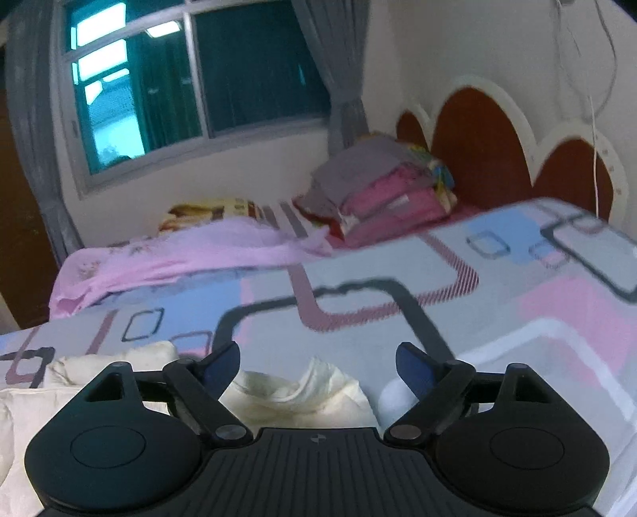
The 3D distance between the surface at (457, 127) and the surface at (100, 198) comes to 195.2 centimeters.
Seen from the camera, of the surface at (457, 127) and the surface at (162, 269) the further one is the surface at (457, 127).
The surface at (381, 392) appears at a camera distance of 25.3 centimeters.
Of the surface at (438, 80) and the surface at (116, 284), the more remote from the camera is the surface at (438, 80).
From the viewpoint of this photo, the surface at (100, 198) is 137.3 centimeters away.
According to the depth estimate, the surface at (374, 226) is 109.7 centimeters from the camera.
